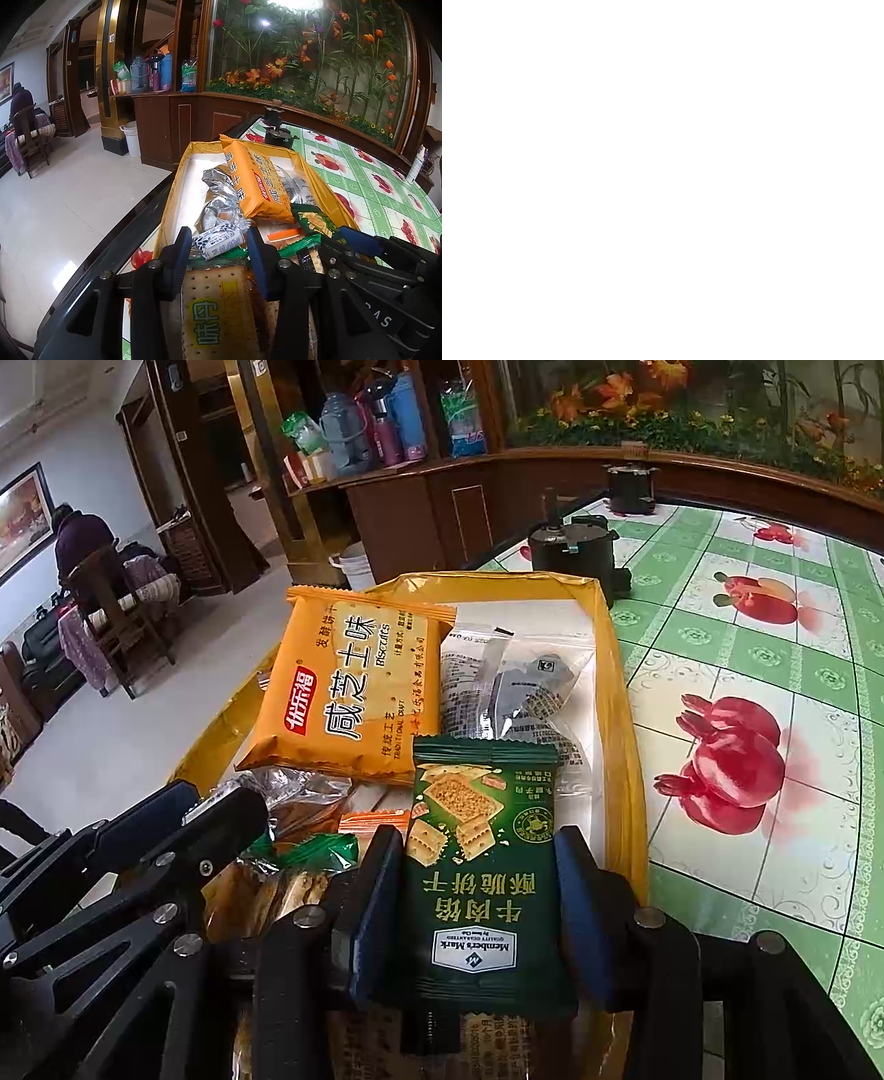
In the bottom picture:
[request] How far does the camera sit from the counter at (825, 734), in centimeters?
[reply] Close to 15.2 cm.
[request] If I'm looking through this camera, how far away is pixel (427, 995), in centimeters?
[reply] It's roughly 8.7 cm from the lens.
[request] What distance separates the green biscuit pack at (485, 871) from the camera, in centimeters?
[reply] About 10.9 cm.
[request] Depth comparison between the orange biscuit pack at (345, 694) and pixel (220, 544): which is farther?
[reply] I'd go with pixel (220, 544).
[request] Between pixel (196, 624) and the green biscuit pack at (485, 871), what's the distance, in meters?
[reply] Approximately 3.563 m.
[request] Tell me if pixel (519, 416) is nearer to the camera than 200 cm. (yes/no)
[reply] Yes
